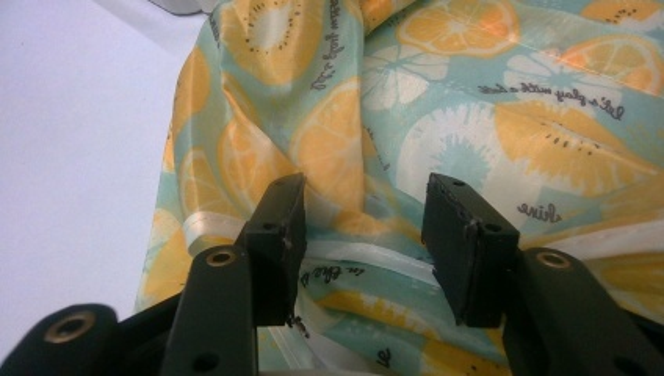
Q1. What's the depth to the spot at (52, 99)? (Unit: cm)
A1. 19 cm or so.

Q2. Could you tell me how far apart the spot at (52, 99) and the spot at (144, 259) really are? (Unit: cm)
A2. Estimated: 13 cm.

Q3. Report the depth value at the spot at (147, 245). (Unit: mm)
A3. Around 122 mm.

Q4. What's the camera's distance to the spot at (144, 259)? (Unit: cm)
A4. About 13 cm.

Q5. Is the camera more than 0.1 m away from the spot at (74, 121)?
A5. yes

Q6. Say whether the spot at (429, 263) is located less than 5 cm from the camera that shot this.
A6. no

